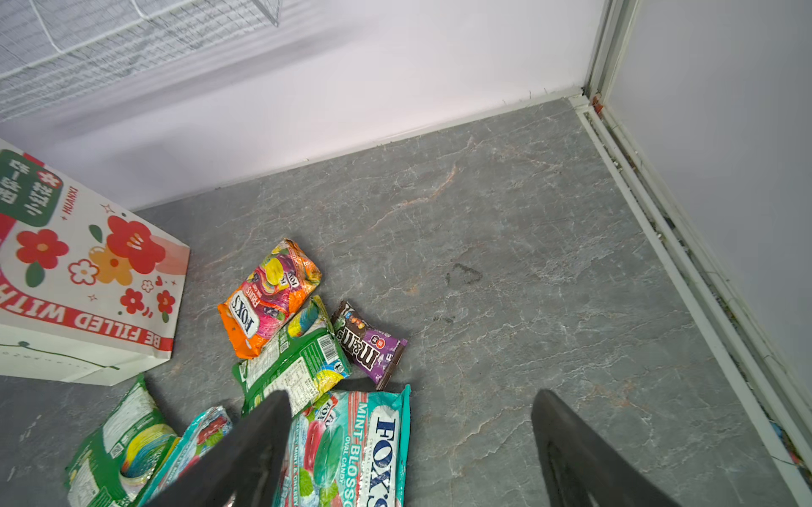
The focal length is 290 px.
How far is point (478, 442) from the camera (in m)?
0.300
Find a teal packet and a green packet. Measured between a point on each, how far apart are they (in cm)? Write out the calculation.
Teal packet: at (348, 439), depth ~ 29.6 cm
Green packet: at (300, 365), depth ~ 34.0 cm
Difference in the image plane ~ 8.6 cm
Depth difference = 34.0 - 29.6 = 4.4 cm
Distance = sqrt(difference in the image plane**2 + depth difference**2) = sqrt(8.6**2 + 4.4**2) = 9.7 cm
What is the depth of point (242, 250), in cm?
52.5
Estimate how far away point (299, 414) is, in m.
0.331
